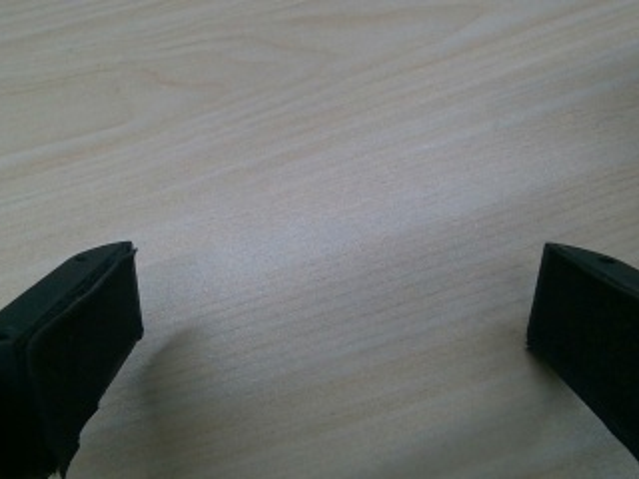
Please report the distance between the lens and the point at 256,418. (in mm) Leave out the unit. 95
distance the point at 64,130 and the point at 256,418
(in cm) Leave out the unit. 10.9
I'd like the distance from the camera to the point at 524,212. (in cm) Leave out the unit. 11.7
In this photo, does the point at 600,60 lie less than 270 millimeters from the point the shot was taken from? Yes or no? Yes
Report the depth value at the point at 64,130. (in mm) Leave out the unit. 136
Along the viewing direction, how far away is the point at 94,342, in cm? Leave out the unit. 7.2
